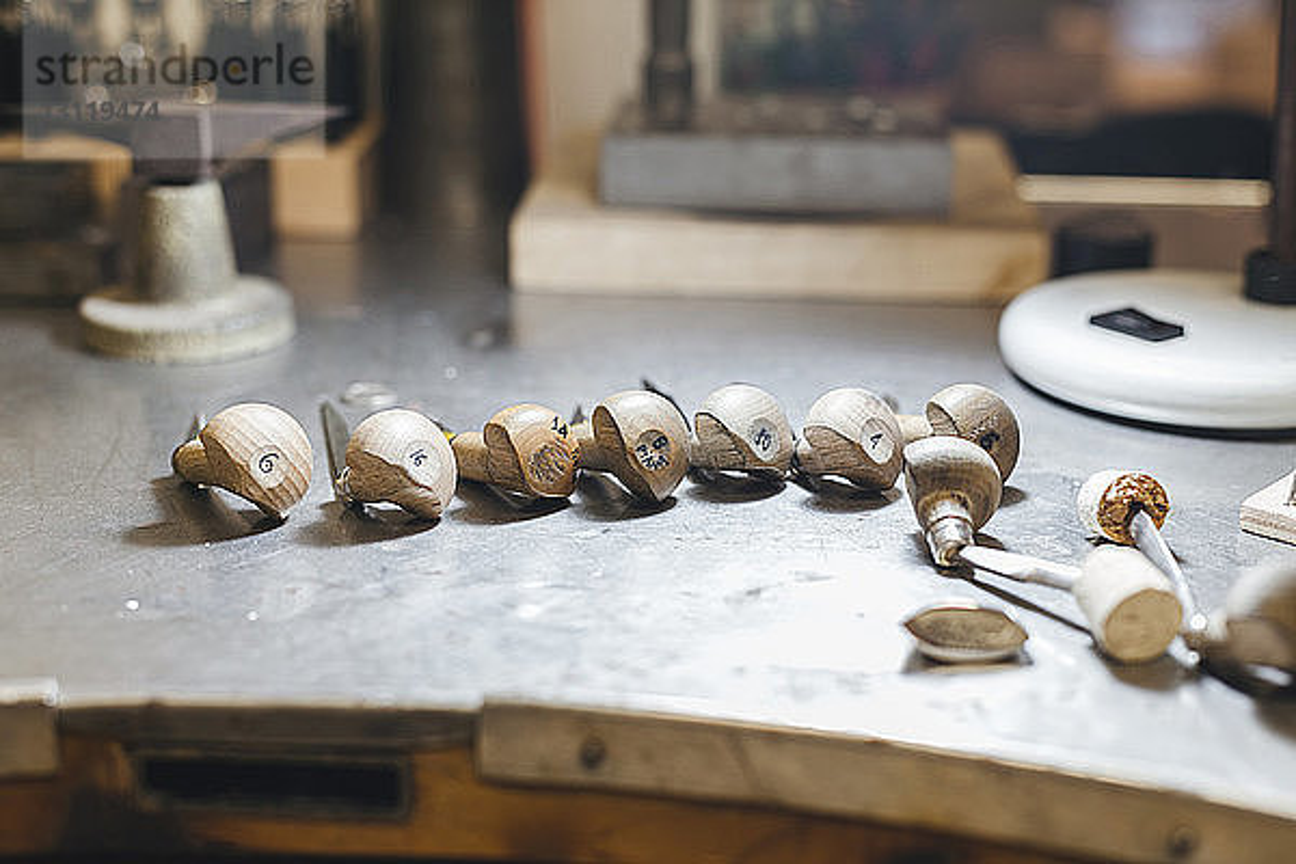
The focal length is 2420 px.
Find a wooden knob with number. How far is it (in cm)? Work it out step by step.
Pixel: (251, 456)
Endpoints: (180, 446), (309, 467)
Apparent size = sqrt((309 - 180)^2 + (467 - 446)^2) = 131 px
True size ≈ 3.6 cm
Distance from the camera = focal length * true size / apparent size = 2420 * 3.6 / 131 = 66.5 cm
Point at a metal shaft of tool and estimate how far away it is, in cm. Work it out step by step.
Pixel: (1167, 567)
Endpoints: (1135, 513), (1202, 631)
Apparent size = sqrt((1202 - 1135)^2 + (631 - 513)^2) = 136 px
True size ≈ 3.6 cm
Distance from the camera = focal length * true size / apparent size = 2420 * 3.6 / 136 = 64.1 cm
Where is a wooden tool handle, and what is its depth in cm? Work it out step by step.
Pixel: (1128, 603)
Endpoints: (1096, 549), (1158, 655)
Apparent size = sqrt((1158 - 1096)^2 + (655 - 549)^2) = 123 px
True size ≈ 3.0 cm
Distance from the camera = focal length * true size / apparent size = 2420 * 3.0 / 123 = 59.0 cm
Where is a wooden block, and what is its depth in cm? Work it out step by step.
Pixel: (783, 247)
Endpoints: (510, 243), (1046, 243)
Apparent size = 1046 - 510 = 536 px
True size ≈ 20.4 cm
Distance from the camera = focal length * true size / apparent size = 2420 * 20.4 / 536 = 92.1 cm
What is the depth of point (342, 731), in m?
0.583
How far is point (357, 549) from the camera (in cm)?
66.2
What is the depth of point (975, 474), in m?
0.650
